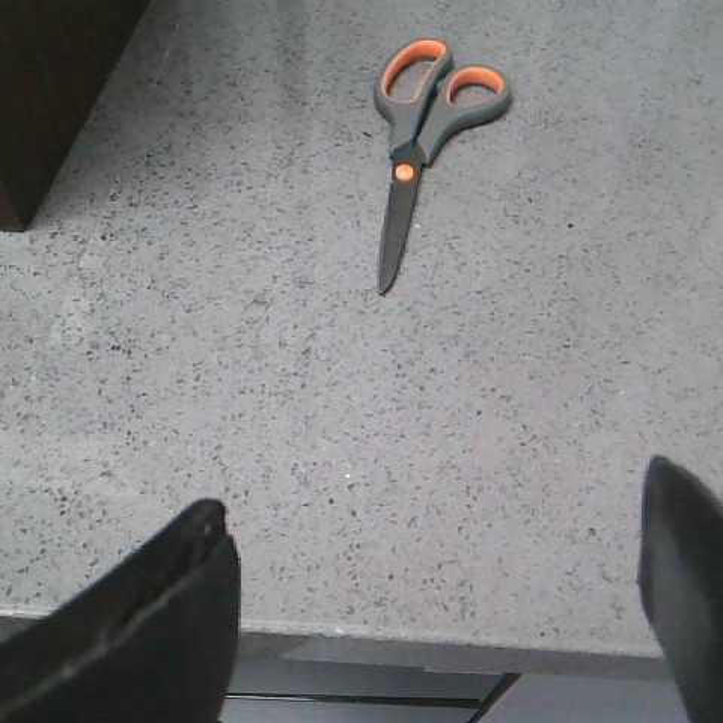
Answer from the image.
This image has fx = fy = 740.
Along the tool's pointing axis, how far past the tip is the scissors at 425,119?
35.0 centimetres
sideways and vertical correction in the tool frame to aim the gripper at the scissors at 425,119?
left: 0.8 centimetres / up: 4.2 centimetres
